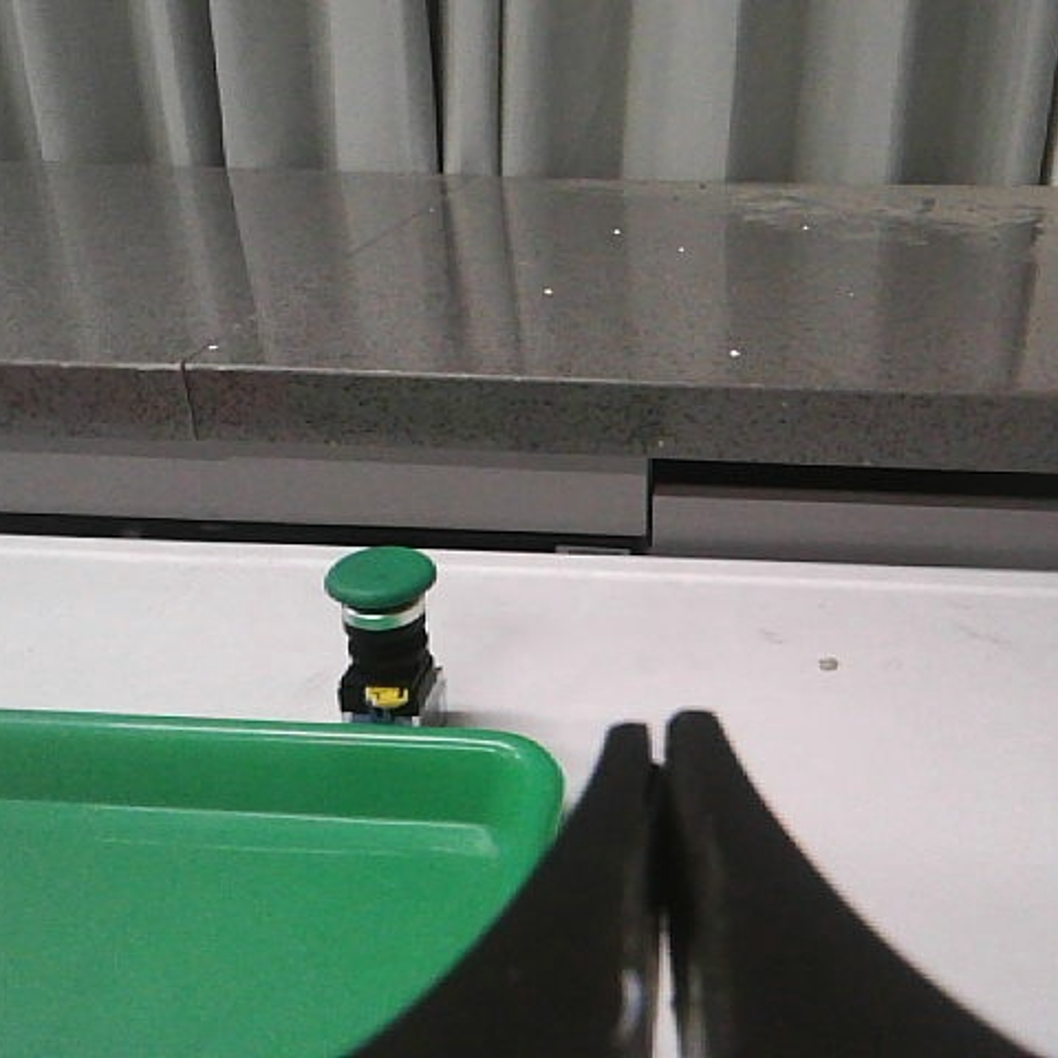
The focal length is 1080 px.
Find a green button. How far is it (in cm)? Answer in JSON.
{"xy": [378, 578], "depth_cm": 38.1}
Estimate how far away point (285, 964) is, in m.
0.321
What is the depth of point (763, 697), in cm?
44.8
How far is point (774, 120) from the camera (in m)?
0.958
